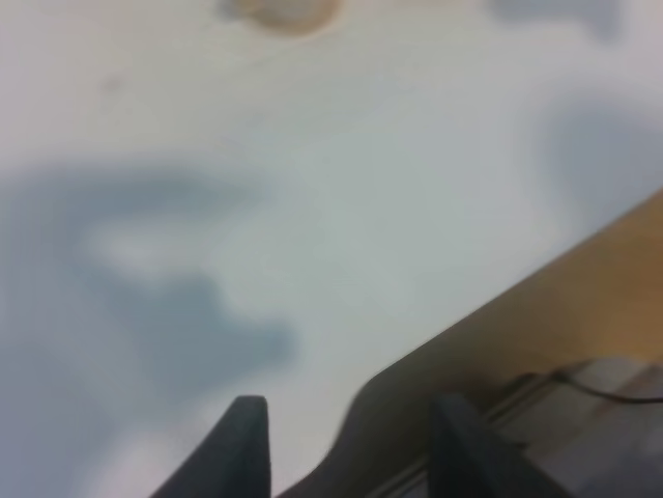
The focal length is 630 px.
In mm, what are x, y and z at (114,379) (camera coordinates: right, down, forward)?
(-108, 67, 318)

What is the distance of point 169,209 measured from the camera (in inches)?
13.54

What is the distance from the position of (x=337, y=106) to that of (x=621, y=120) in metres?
0.182

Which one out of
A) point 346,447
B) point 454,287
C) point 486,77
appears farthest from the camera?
point 486,77

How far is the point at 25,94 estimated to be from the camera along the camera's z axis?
0.350 m

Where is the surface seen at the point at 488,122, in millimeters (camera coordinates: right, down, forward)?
(96, -74, 383)

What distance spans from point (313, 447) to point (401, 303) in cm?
8.9

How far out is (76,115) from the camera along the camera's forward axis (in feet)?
1.152

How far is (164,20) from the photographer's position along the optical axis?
37.3cm

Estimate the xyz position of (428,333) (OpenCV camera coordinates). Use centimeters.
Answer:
(5.3, 4.8, 34.3)

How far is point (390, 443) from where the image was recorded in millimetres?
326

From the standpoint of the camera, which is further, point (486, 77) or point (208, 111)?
point (486, 77)

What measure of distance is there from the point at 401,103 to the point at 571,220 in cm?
12.3

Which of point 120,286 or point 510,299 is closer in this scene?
point 120,286

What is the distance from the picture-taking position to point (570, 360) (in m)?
0.351

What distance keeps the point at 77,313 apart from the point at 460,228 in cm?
21.2

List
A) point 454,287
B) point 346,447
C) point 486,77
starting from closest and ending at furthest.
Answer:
point 346,447, point 454,287, point 486,77

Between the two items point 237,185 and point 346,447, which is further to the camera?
point 237,185

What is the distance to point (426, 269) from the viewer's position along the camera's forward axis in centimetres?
35.3

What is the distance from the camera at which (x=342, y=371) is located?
0.332 meters

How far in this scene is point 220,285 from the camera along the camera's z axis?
336mm

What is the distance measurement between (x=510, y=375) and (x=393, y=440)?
74mm

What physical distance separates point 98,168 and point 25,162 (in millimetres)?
38
